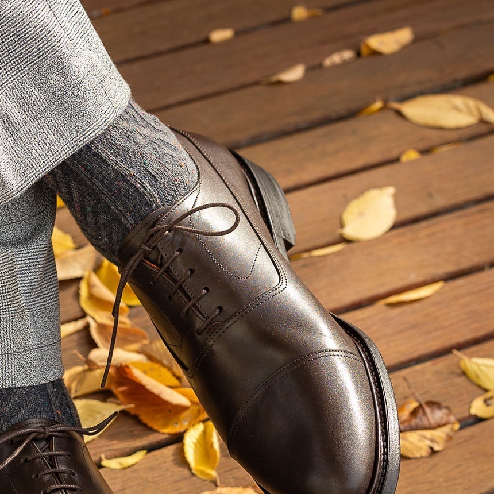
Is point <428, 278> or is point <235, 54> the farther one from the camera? Point <235, 54> lies farther out.
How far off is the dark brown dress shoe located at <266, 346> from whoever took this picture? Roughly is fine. Roughly 81 centimeters from the viewpoint.
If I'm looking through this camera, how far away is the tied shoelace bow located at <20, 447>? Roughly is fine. Close to 83 centimeters.
